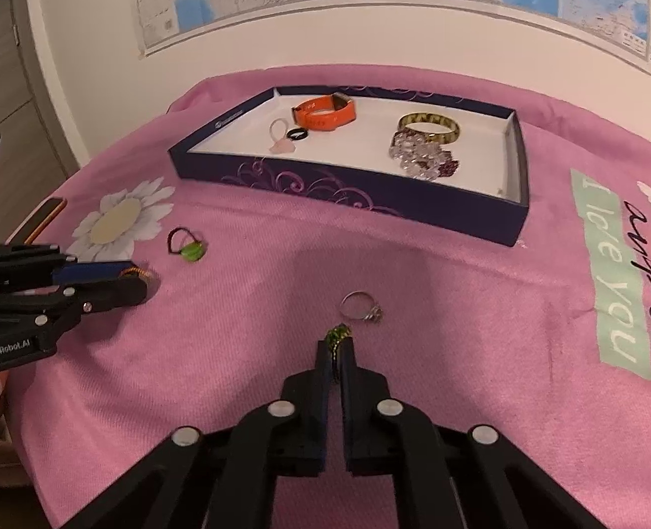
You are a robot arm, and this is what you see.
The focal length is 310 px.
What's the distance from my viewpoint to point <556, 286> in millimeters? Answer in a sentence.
The distance between the lens and point <556, 286> is 139 millimeters.
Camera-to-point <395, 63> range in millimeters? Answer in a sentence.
Along the camera's viewing axis, point <395, 63> is 353 millimeters out.
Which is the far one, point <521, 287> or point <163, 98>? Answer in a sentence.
For point <521, 287> versus point <163, 98>, the deeper object is point <163, 98>.
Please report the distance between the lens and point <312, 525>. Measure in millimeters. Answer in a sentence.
The distance between the lens and point <312, 525> is 82 millimeters.
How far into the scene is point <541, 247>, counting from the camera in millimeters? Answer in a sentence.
The distance between the camera and point <541, 247> comes out to 161 millimeters.
